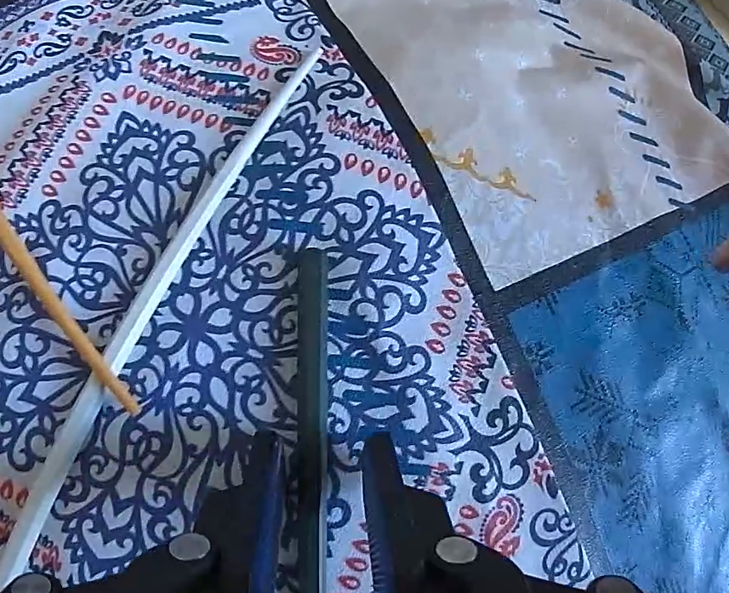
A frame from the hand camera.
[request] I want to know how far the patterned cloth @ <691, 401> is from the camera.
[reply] 15.2 centimeters
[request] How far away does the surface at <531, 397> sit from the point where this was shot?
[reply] 14.1 centimeters
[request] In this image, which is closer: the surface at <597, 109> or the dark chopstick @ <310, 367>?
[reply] the dark chopstick @ <310, 367>
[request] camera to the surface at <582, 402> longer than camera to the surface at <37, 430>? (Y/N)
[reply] Y
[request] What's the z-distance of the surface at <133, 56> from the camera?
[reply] 15.0 centimeters
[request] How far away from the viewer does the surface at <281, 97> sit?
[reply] 15.2 centimeters
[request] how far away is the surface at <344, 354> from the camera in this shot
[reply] 13.5 centimeters
